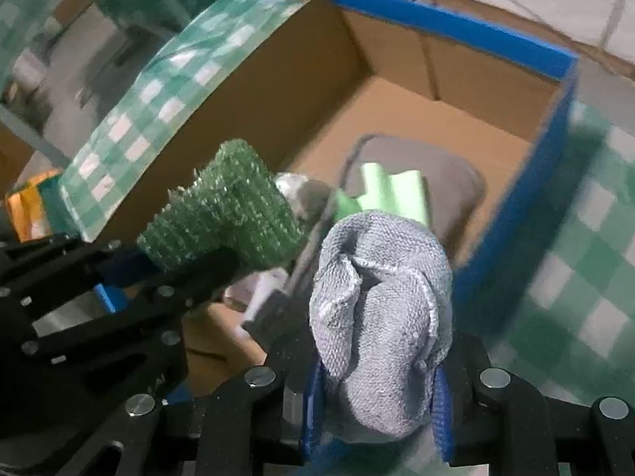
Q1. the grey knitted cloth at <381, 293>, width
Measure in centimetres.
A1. 3.4 cm.

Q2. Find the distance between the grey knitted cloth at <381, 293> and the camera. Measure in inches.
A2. 3.6 in.

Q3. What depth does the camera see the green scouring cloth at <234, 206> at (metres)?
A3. 0.186 m.

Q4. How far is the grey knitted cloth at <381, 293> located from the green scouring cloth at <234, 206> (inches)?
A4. 4.7 in.

